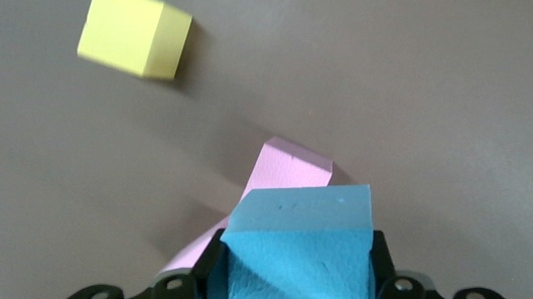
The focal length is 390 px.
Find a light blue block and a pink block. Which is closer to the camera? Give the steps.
Light blue block: at (301, 285), depth ≈ 13.5 cm
Pink block: at (285, 164), depth ≈ 31.6 cm
Compare the depths: 13.5 < 31.6
Answer: light blue block
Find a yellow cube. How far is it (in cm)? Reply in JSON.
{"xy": [135, 33], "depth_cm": 31.9}
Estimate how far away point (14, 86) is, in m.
0.390
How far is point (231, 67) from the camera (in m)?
0.377
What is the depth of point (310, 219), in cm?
14.5
